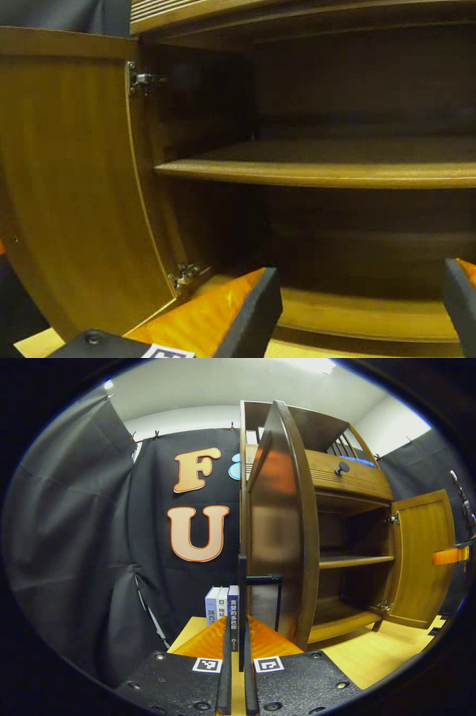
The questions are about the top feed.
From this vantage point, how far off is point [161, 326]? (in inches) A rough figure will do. roughly 4 in
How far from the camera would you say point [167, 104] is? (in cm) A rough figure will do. roughly 59 cm
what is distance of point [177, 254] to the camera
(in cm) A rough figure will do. roughly 63 cm
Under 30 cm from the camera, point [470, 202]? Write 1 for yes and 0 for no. 0
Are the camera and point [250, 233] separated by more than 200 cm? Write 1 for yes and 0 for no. 0
